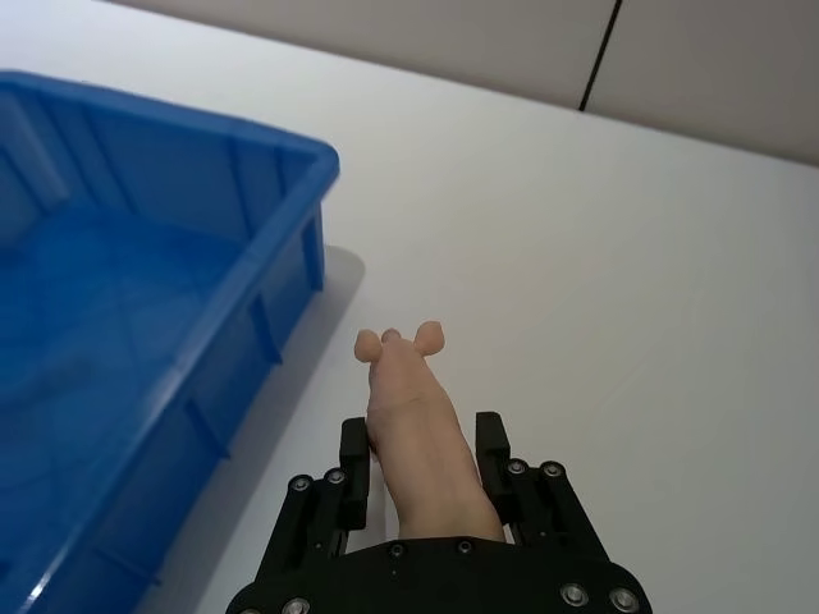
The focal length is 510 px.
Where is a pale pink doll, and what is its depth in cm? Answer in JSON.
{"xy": [412, 415], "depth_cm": 15.6}
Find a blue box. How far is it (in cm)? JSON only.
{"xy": [193, 140], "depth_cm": 23.0}
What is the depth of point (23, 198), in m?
0.26
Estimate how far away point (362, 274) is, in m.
0.27
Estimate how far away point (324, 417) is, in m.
0.22
